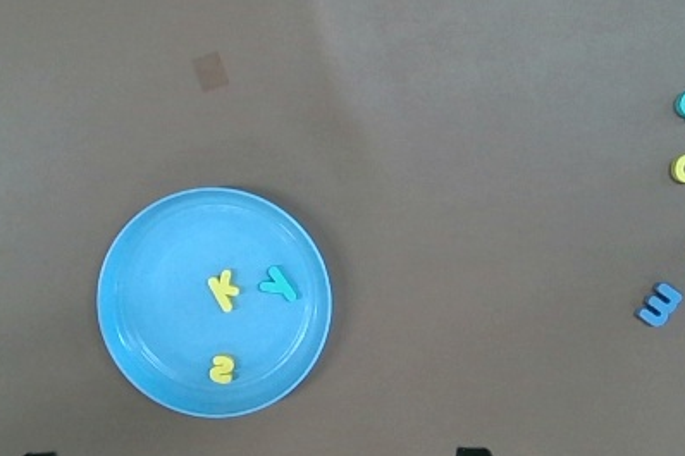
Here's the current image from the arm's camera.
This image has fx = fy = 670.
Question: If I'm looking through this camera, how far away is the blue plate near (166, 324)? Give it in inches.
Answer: 23.0 inches

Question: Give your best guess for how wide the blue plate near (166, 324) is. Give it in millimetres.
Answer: 197 millimetres

